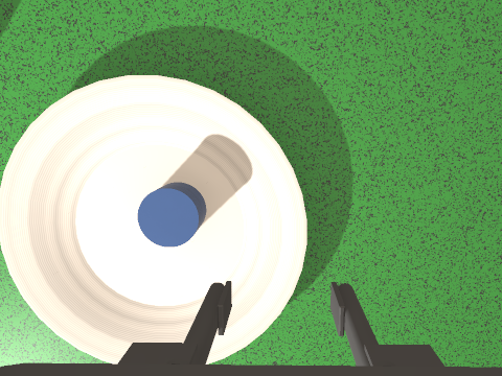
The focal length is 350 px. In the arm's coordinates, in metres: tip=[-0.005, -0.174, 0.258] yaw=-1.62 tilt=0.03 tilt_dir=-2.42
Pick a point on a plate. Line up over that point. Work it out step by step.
Plate: at (98, 196)
Where the gripper would land: (277, 200)
Error right in the picture ~ -0.150 m
Error up in the picture ~ 0.001 m
Picture right, in the arm's axes = (cos(yaw), sin(yaw)) = (cos(-1.62), sin(-1.62)) = (-0.049, -0.999)
Picture up, in the arm's axes = (-sin(yaw), cos(yaw)) = (0.999, -0.049)
Move = error right * picture right + error up * picture up = -0.150 * (-0.049, -0.999) + 0.001 * (0.999, -0.049) = (0.008, 0.150) m
Goal = tip + move = (-0.005, -0.174) + (0.008, 0.150) = (0.003, -0.024) m
Length of the move = sqrt(0.008**2 + 0.150**2) = 0.150 m
Lined up before moving (within 0.02 m)? 0.150 >= 0.02, so no
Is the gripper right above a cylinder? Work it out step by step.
Cylinder: at (172, 214)
Where the gripper would land: (277, 200)
Error right in the picture ~ -0.081 m
Error up in the picture ~ -0.007 m
Picture right, in the arm's axes = (cos(yaw), sin(yaw)) = (cos(-1.62), sin(-1.62)) = (-0.049, -0.999)
Picture up, in the arm's axes = (-sin(yaw), cos(yaw)) = (0.999, -0.049)
Move = error right * picture right + error up * picture up = -0.081 * (-0.049, -0.999) + (-0.007) * (0.999, -0.049) = (-0.003, 0.081) m
Goal = tip + move = (-0.005, -0.174) + (-0.003, 0.081) = (-0.008, -0.093) m
Length of the move = sqrt((-0.003)**2 + 0.081**2) = 0.081 m
Lined up (within 0.02 m)? 0.081 >= 0.02, so no
